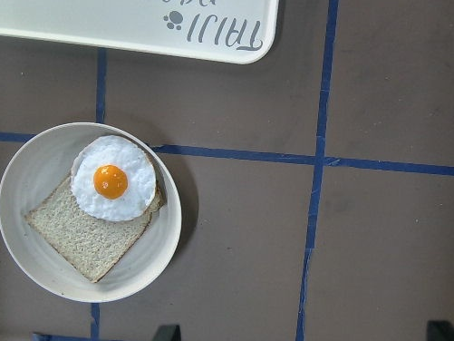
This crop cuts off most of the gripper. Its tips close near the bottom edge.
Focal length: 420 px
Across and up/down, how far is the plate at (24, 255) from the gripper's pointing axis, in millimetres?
Left by 289mm, then down by 59mm.
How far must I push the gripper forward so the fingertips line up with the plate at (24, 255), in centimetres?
Around 30.5cm.
